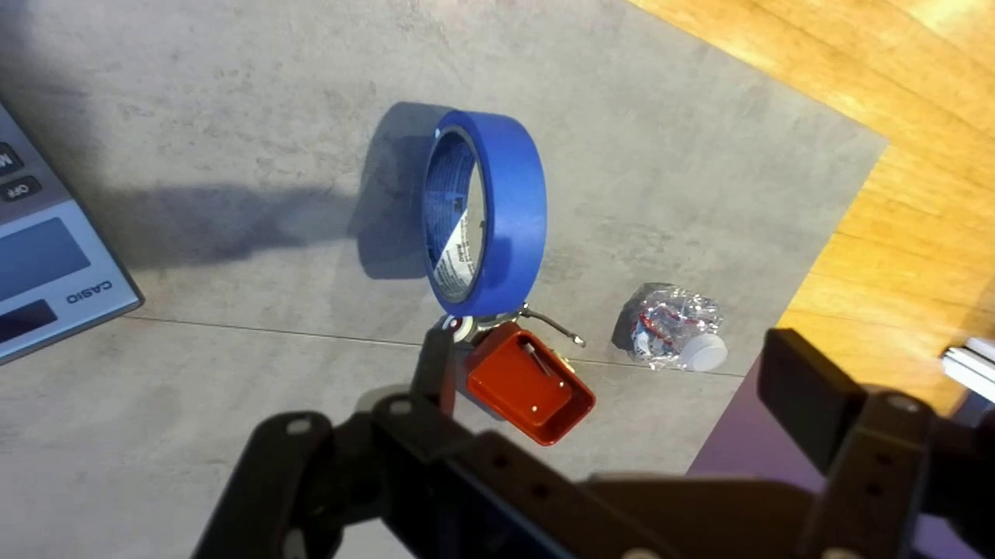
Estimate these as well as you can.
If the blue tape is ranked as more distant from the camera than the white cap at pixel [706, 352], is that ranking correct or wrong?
Wrong
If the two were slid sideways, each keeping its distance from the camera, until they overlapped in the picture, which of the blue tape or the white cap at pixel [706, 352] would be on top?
The blue tape
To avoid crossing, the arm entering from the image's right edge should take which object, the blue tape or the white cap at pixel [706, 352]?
The white cap
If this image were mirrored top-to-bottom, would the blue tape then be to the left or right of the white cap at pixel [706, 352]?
Left
